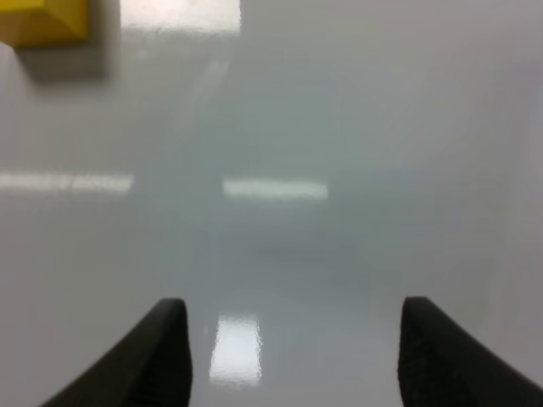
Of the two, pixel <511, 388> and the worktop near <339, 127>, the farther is the worktop near <339, 127>.
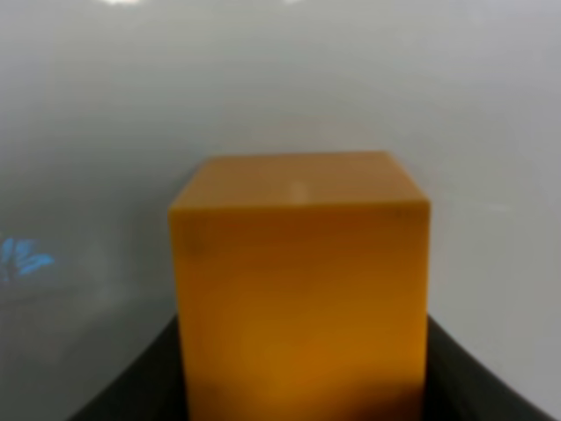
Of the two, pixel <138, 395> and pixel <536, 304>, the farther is pixel <536, 304>.
